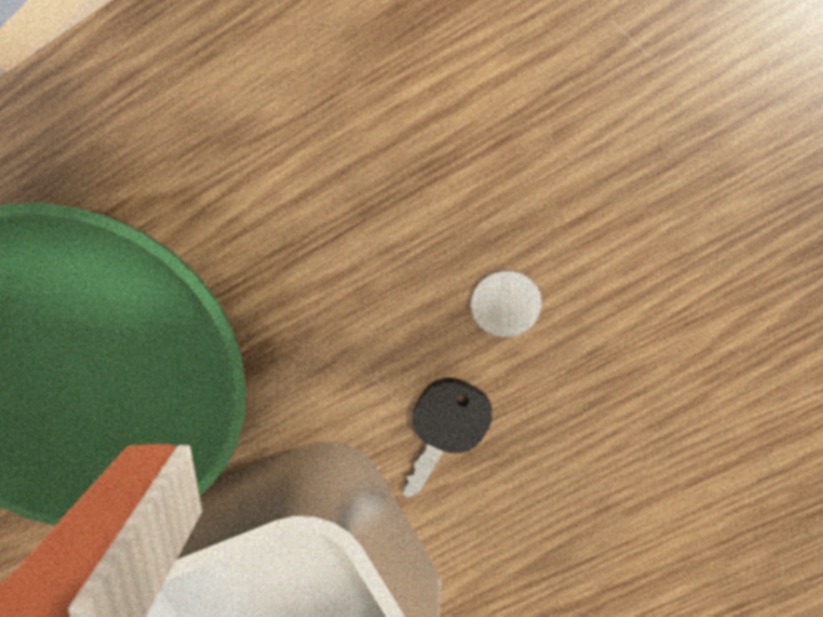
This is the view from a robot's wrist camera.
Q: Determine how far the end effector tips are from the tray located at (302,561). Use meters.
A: The tray located at (302,561) sits 0.150 meters from the gripper's fingertips.
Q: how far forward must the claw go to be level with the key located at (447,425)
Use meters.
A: Counting only the direction the gripper points, the key located at (447,425) is ahead of the jaw tips by 0.090 meters.
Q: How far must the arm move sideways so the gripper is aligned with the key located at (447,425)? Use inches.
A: Measured left/right from the fingertips, the key located at (447,425) sits 0.6 inches to the left.
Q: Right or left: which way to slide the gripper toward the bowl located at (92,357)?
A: The bowl located at (92,357) is positioned to the gripper's left.
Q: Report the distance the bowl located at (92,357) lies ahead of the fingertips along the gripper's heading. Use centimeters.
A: In the gripper's forward direction, the gap from the tips to the bowl located at (92,357) measures 9.1 centimeters.
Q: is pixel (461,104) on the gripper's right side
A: no
